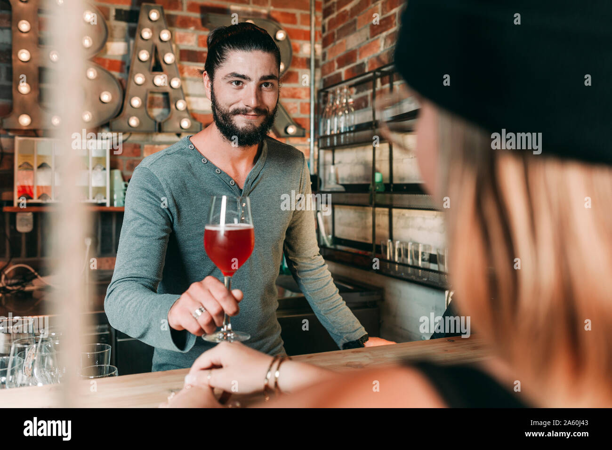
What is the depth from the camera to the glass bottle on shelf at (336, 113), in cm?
284.4
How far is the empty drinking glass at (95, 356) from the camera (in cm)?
108.3
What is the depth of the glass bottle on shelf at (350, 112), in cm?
278.1
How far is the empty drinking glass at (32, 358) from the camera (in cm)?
89.2
